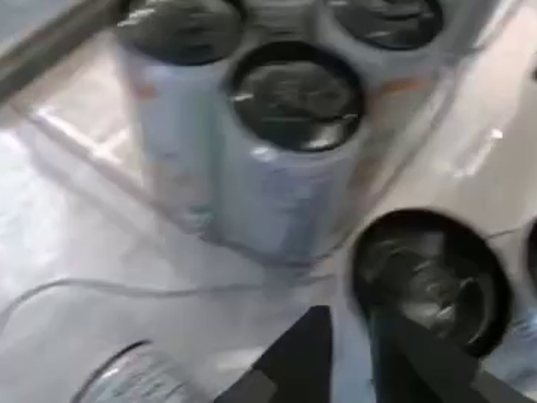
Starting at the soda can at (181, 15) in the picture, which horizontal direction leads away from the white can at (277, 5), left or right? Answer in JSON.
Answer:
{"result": "left"}
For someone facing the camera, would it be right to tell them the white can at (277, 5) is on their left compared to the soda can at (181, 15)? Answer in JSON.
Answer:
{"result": "yes"}
